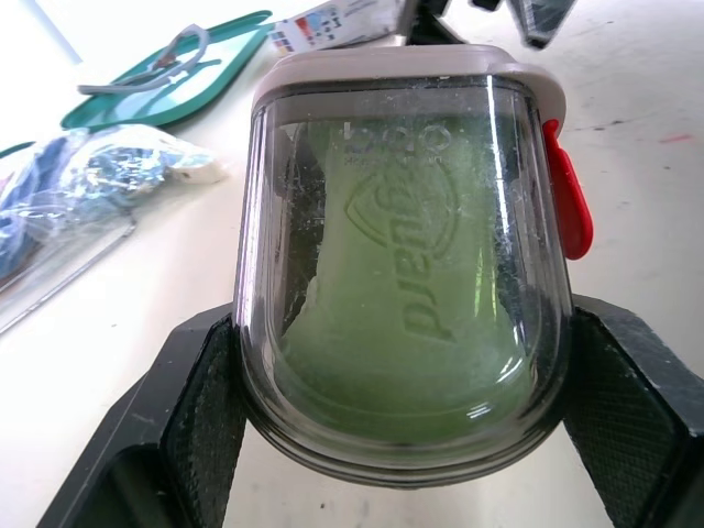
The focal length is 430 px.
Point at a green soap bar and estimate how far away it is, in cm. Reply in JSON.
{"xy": [402, 352], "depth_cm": 7.4}
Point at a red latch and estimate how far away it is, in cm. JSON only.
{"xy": [573, 211], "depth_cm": 9.4}
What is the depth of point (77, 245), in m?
0.295
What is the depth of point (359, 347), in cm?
7.5
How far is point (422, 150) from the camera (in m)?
0.084
